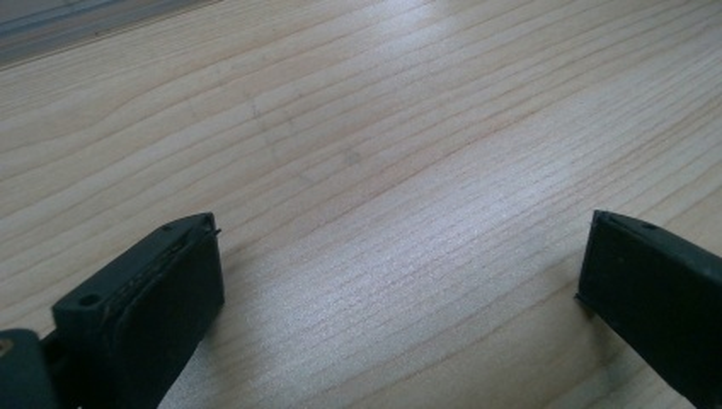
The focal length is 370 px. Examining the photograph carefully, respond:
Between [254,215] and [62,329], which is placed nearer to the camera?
[62,329]

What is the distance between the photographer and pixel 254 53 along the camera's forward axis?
0.136 metres

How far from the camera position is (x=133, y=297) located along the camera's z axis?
59mm

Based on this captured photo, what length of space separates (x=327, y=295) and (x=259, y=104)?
6.9 cm

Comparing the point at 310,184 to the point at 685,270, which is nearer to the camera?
the point at 685,270

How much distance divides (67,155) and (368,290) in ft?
0.345

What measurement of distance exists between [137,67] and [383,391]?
13.6 cm

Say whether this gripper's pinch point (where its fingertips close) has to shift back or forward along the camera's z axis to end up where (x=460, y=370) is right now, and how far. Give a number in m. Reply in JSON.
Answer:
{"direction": "back", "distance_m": 0.025}

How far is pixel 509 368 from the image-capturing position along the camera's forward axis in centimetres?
8.8

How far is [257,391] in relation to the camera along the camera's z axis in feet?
0.286

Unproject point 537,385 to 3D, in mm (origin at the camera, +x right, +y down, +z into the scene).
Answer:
(41, 43, 86)

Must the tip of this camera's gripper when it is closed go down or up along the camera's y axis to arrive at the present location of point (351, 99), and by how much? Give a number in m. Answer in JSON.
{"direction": "up", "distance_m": 0.043}

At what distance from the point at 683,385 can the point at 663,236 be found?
0.026 m

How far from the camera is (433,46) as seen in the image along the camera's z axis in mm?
136

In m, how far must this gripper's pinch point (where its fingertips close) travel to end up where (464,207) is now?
0.022

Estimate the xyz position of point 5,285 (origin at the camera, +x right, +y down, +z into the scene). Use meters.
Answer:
(-0.096, 0.022, 0.099)

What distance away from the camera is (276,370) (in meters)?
0.089

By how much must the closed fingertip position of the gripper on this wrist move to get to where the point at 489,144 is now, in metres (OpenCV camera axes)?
(0.031, -0.027, 0.003)

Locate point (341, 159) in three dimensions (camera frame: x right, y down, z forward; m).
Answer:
(-0.006, -0.014, 0.115)

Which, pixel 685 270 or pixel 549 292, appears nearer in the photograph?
pixel 685 270

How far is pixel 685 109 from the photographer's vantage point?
0.121m

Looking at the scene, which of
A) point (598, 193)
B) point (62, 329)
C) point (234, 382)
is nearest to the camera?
point (62, 329)

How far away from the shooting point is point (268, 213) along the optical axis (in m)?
0.107

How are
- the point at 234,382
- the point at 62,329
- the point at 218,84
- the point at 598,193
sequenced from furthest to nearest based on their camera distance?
the point at 218,84
the point at 598,193
the point at 234,382
the point at 62,329

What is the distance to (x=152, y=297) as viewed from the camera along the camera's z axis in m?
0.062
